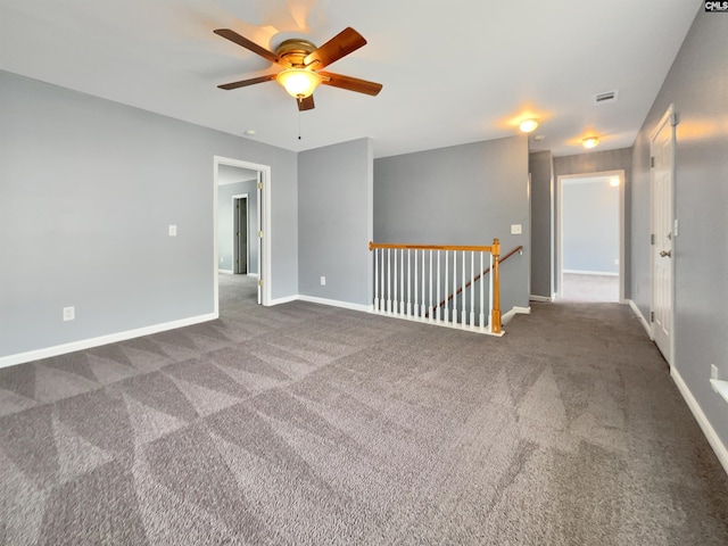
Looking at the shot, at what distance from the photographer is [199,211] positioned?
162 inches

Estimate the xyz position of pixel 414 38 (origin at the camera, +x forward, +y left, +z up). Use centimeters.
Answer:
(228, -35, 160)

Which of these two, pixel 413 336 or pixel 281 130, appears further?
pixel 281 130

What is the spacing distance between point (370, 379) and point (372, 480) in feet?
3.43

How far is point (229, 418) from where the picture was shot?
1.96m

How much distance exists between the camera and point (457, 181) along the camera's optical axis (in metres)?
5.09

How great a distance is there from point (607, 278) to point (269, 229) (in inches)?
327

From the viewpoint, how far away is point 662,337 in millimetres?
2969

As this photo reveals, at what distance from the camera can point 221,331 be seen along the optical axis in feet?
12.3

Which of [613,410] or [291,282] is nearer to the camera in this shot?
[613,410]

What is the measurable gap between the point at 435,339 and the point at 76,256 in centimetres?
352

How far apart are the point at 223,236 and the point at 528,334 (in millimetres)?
8290

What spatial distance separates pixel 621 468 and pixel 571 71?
286 cm

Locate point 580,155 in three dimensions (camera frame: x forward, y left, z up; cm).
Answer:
(564, -365, 198)

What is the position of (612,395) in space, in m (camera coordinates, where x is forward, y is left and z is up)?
(2.23, -1.66, -0.82)

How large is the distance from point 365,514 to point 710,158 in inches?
99.0

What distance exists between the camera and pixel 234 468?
5.02ft

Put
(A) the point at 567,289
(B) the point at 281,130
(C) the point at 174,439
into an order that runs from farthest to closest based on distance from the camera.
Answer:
1. (A) the point at 567,289
2. (B) the point at 281,130
3. (C) the point at 174,439

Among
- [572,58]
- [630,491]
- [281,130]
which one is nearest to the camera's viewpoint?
[630,491]

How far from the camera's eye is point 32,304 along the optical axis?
2887 mm

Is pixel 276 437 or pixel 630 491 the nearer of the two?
pixel 630 491

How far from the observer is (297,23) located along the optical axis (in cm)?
213

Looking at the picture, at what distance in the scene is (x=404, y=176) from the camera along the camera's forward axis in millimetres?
5703
